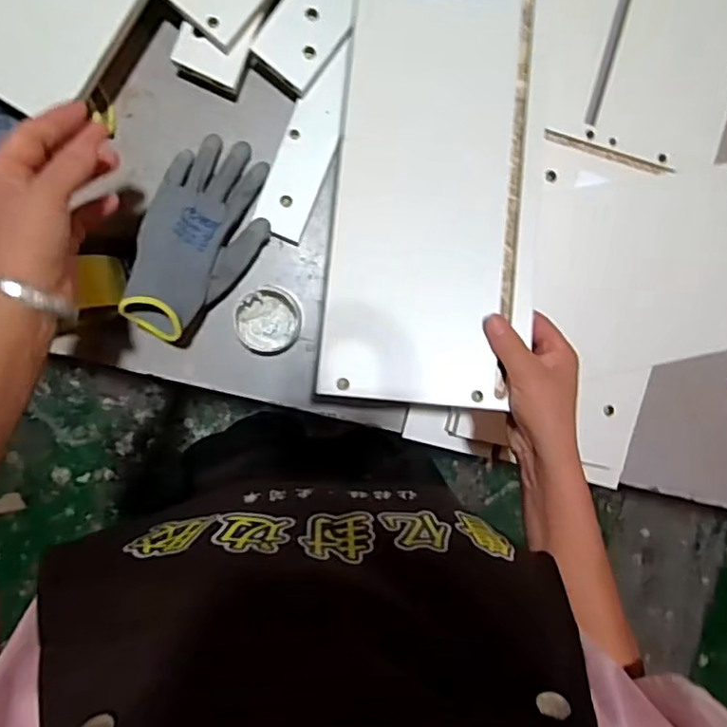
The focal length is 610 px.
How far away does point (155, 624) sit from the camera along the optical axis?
0.265 metres

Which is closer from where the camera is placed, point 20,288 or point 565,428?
point 20,288

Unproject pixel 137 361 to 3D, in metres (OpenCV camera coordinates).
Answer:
(-0.220, -0.001, 0.630)

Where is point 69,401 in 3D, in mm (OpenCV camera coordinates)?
(-617, 85, 1369)

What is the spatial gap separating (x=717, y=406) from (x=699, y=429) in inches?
1.36

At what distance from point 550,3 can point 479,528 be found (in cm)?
55.7

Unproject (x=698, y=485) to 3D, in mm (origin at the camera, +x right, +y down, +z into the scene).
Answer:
(393, 143, 669)

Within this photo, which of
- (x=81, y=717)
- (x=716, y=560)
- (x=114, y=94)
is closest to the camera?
(x=81, y=717)

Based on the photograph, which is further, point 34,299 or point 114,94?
point 114,94

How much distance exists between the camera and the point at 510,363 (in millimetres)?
457

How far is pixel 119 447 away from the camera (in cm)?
137.4

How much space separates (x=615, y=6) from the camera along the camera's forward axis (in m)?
0.619

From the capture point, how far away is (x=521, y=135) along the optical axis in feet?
1.623

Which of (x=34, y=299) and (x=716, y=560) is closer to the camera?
(x=34, y=299)

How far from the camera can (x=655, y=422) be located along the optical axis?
2.128 ft

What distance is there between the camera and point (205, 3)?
0.565 m

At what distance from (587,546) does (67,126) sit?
0.479 meters

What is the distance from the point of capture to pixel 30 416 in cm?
137.5

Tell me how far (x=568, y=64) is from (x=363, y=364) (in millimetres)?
401

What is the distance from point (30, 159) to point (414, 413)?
391 millimetres

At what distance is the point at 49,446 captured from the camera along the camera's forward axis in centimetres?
137.5

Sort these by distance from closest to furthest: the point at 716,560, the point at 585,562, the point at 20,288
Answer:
the point at 20,288, the point at 585,562, the point at 716,560

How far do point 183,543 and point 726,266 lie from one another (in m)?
0.579
